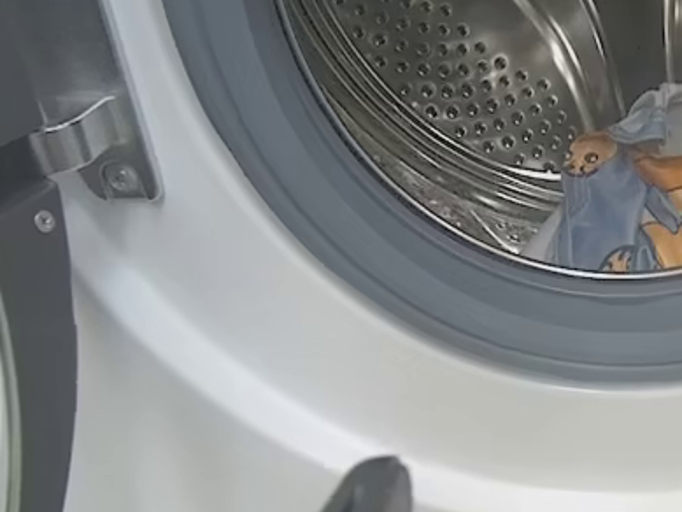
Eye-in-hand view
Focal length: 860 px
Input: Find the depth of the spot at pixel 153,239. Give it in cm. A rough figure will do. Leave out the unit.
Output: 38
Input: Give the depth of the spot at pixel 160,125 relative to the camera. Give it in cm. A rough figure will do. Leave out the unit.
Output: 36
Input: Could you estimate how far the spot at pixel 660,414 is from the camera? Give it in cm. A rough figure will do. Leave out the unit.
Output: 37
Input: Are the camera and the spot at pixel 304,451 separated by more than 50 cm? (yes/no)
Output: No.
Input: distance camera the spot at pixel 626,312
Give it in cm. A rough figure will do. Leave out the unit.
Output: 37
Input: Depth of the spot at pixel 58,104 from the viewer? Give it in cm. A rough figure will do. Leave out the unit.
Output: 34
